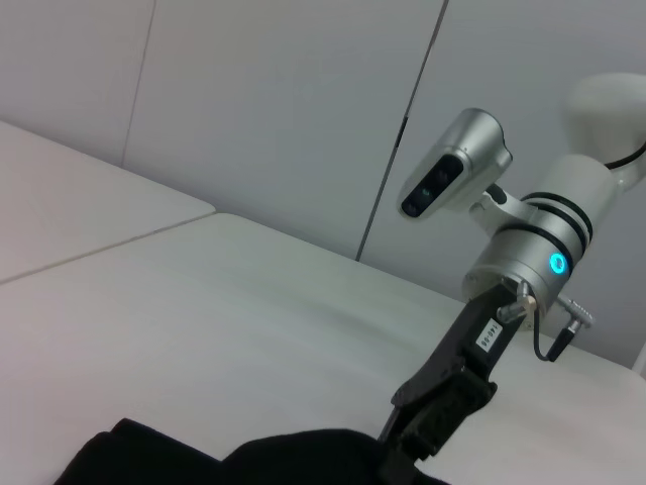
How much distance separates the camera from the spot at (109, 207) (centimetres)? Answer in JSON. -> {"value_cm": 71.0}
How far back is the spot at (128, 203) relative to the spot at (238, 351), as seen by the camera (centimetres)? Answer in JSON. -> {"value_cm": 24.7}
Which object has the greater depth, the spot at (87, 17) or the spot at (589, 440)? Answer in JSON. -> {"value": "spot at (87, 17)"}
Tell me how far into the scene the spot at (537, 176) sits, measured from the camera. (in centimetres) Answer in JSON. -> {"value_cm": 74.3}
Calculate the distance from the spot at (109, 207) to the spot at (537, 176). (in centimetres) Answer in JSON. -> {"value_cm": 50.5}
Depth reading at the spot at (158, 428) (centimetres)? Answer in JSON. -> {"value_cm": 37.7}
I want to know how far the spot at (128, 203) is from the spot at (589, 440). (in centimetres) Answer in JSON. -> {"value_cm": 54.9}
